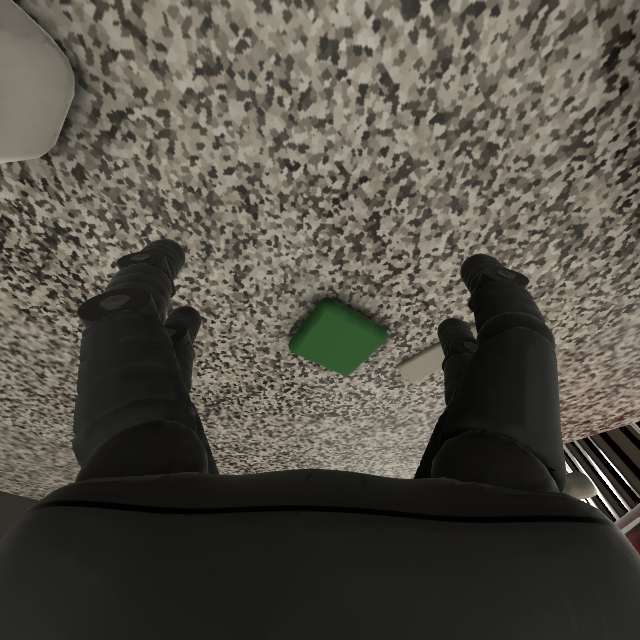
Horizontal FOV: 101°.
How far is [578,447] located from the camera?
59.9cm

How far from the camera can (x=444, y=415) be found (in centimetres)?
9.6

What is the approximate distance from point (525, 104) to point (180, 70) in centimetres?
19.7

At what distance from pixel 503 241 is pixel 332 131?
0.491 feet

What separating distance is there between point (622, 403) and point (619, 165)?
31.0cm

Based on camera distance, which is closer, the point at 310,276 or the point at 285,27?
the point at 285,27

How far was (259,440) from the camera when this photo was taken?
0.385 meters

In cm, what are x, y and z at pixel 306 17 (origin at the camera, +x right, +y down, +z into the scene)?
(-0.7, -15.3, 13.1)

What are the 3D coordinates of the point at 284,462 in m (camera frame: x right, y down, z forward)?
(-0.058, 0.233, 0.426)

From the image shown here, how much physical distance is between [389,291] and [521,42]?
15.7 cm

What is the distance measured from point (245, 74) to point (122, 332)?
0.162 m

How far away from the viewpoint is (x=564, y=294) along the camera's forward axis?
0.228m

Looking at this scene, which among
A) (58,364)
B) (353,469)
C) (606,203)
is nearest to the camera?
(606,203)

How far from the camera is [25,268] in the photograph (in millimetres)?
218

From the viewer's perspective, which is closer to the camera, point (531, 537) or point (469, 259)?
point (531, 537)

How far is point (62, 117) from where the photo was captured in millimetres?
146

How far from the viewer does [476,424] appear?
4.8 cm

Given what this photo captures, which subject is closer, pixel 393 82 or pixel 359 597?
pixel 359 597

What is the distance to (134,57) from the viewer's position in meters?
0.141

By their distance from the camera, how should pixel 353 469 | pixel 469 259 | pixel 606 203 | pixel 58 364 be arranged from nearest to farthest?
pixel 469 259 → pixel 606 203 → pixel 58 364 → pixel 353 469

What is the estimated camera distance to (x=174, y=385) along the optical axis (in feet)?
0.180

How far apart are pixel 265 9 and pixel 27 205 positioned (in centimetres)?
20.6

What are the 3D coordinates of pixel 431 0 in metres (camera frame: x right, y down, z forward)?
(0.055, -0.157, 0.128)
